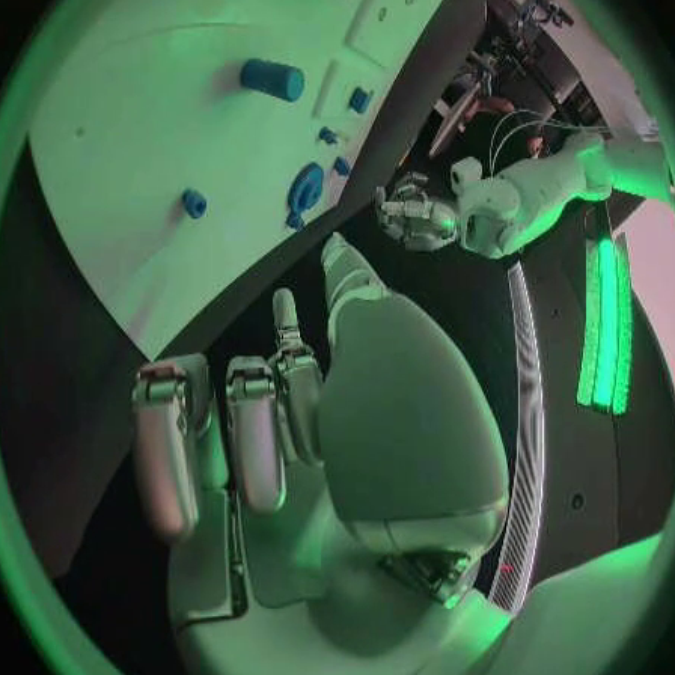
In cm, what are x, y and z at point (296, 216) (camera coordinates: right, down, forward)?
(-5.8, -13.5, 26.3)

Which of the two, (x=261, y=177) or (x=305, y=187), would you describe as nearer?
(x=261, y=177)

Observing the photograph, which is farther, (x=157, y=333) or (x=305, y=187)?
(x=305, y=187)

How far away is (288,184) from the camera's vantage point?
0.701 feet

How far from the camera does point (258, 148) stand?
13.4 centimetres

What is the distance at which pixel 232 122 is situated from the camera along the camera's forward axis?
94 millimetres

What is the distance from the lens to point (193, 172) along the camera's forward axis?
9.4 cm

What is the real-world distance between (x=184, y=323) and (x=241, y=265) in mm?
93

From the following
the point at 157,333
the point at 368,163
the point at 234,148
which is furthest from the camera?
the point at 368,163

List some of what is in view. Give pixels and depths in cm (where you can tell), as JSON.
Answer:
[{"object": "small blue peg", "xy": [193, 202], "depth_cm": 9.8}, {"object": "board", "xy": [151, 112]}]

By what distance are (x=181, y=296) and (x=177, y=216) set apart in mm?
85

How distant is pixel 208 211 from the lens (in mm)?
135

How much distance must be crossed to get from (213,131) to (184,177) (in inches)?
1.11

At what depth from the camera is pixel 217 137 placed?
3.65 inches

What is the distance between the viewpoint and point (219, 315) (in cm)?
27.3

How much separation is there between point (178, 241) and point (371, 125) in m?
0.32

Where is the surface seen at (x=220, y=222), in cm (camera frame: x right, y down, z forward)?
(-10.7, -8.4, 15.9)

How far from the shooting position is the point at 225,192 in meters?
0.14
